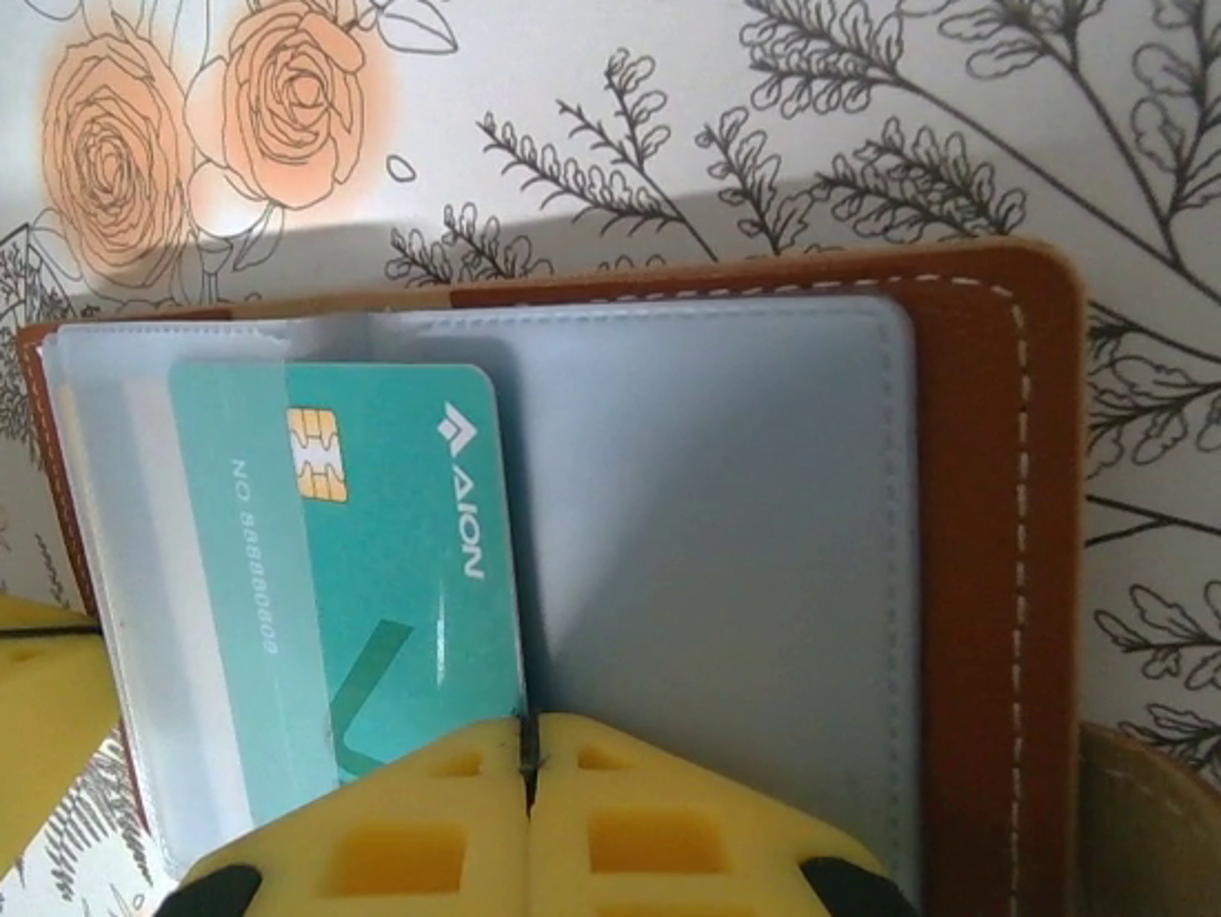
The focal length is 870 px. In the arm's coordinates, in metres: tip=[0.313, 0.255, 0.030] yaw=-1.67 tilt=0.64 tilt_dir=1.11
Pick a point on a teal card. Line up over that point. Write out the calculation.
Teal card: pixel (380, 565)
Going straight down, the gripper lands at: (603, 693)
Gap right in the image ≈ -0.019 m
Gap up in the image ≈ 0.019 m
Image right, in the arm's axes = (cos(yaw), sin(yaw)) = (cos(-1.67), sin(-1.67)) = (-0.099, -0.995)
Image up, in the arm's axes = (-sin(yaw), cos(yaw)) = (0.995, -0.099)
Move = gap right · image right + gap up · image up = -0.019 · (-0.099, -0.995) + 0.019 · (0.995, -0.099) = (0.021, 0.017) m
Goal = tip + move = (0.313, 0.255) + (0.021, 0.017) = (0.334, 0.272) m
Length of the move = √(0.021² + 0.017²) = 0.027 m
Lined up before the move (within 0.02 m)? 0.027 ≥ 0.02, so no
